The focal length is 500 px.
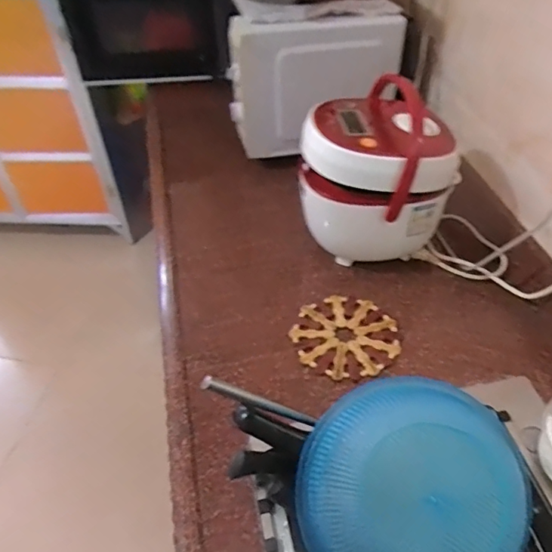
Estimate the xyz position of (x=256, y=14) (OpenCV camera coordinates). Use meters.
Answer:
(-0.032, -0.465, 0.932)

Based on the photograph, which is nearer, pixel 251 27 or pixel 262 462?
pixel 262 462

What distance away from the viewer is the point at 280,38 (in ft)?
2.97

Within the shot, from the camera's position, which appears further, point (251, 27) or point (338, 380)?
point (251, 27)

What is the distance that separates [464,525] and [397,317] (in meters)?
0.37

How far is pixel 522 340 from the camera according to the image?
0.72m

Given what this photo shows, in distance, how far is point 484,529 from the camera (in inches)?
17.26

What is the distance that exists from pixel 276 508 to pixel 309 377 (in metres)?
0.18

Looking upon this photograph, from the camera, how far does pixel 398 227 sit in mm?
753

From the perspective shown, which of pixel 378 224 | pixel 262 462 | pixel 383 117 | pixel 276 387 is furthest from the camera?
pixel 383 117

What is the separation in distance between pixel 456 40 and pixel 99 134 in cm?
128.3

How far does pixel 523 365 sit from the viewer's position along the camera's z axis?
0.70m

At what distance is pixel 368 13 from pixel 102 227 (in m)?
1.33

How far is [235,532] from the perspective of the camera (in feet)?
1.75

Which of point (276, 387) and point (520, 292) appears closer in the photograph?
point (276, 387)

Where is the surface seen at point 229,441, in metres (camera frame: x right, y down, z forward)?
(-0.057, 0.208, 0.615)

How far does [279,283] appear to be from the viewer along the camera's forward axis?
2.740ft

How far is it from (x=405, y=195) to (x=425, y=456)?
0.38 m

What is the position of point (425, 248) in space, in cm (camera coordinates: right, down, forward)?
(25.8, -4.6, 84.3)

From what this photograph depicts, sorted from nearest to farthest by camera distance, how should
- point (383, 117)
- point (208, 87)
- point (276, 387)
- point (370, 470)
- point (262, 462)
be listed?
1. point (370, 470)
2. point (262, 462)
3. point (276, 387)
4. point (383, 117)
5. point (208, 87)

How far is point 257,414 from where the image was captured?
552 mm

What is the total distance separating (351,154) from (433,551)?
51.4 cm

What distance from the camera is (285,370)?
69.0 centimetres
